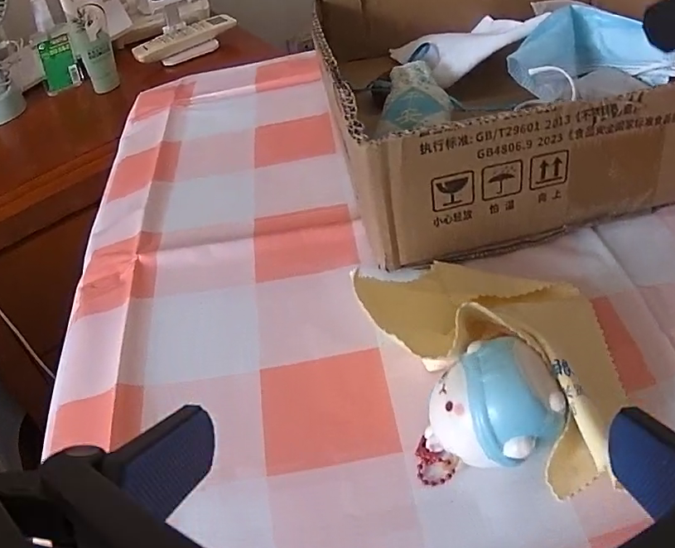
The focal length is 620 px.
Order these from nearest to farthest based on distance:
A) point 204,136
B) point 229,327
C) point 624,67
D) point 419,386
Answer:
point 419,386 → point 229,327 → point 624,67 → point 204,136

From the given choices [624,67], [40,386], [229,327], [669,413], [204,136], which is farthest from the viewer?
[40,386]

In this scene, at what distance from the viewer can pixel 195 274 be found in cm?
32.9

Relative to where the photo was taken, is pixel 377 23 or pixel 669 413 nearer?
pixel 669 413

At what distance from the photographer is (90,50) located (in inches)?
25.78

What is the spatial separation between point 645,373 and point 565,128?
4.58 inches

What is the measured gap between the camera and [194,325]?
30.3 cm

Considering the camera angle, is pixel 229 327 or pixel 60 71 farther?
pixel 60 71

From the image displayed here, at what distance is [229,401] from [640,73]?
32.9 cm

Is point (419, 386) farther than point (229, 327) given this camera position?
No

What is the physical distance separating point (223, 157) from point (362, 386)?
219 mm

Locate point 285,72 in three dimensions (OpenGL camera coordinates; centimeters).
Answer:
(-4.7, 17.2, -50.9)

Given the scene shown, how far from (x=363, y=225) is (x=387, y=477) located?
13.4 cm

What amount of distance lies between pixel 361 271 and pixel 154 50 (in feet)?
1.748

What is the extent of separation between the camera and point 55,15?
0.816 m

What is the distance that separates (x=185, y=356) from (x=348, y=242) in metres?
0.106

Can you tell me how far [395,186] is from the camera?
26.9 centimetres

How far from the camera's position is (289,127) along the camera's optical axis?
1.429 ft

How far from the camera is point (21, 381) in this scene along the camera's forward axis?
66.5 cm

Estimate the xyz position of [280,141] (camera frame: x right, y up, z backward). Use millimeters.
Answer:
(-41, 92, -424)

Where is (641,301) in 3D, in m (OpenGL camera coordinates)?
(0.143, -0.014, -0.268)

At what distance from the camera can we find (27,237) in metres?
0.589

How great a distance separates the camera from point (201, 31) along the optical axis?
28.58 inches
